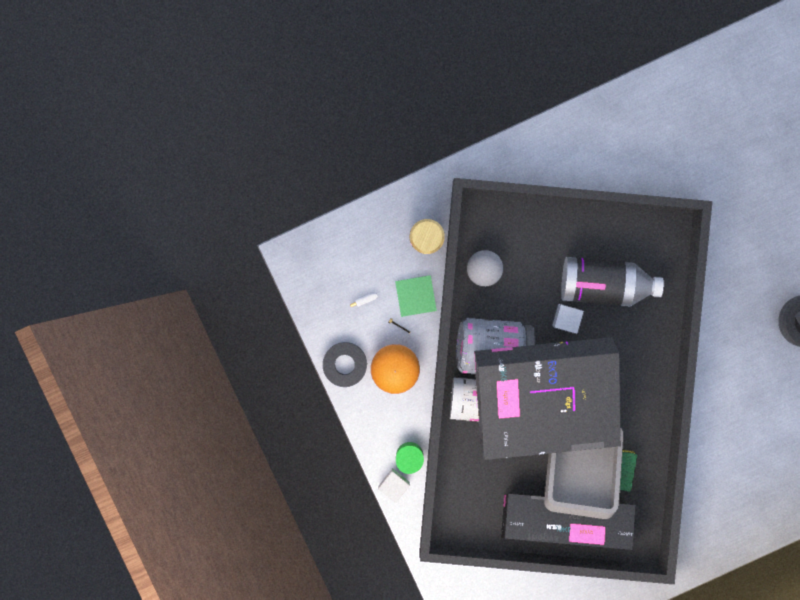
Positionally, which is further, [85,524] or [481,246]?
[85,524]

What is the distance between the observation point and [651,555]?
2.332 metres

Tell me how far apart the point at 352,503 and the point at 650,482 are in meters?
0.983

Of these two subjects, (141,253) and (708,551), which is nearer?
(708,551)

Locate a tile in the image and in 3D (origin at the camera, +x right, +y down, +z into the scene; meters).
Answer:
[415,296], at (0.025, -0.006, 2.311)

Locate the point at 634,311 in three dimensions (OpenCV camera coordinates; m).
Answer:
(0.375, 0.018, 2.315)

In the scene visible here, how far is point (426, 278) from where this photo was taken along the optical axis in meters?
2.309

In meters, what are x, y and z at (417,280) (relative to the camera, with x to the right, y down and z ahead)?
(0.028, -0.031, 2.310)

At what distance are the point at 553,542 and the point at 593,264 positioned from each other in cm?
43.6

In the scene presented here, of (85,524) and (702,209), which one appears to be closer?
(702,209)

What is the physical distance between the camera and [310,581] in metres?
2.996

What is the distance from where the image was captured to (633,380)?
2.320m

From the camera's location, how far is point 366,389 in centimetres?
232.5

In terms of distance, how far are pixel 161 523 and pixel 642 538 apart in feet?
2.593

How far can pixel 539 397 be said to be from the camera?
218.3 centimetres

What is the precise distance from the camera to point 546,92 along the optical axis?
10.229 feet

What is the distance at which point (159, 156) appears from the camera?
3125mm

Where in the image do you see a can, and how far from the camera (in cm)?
(426, 236), 218.0 cm

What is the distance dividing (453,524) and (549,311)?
376 millimetres
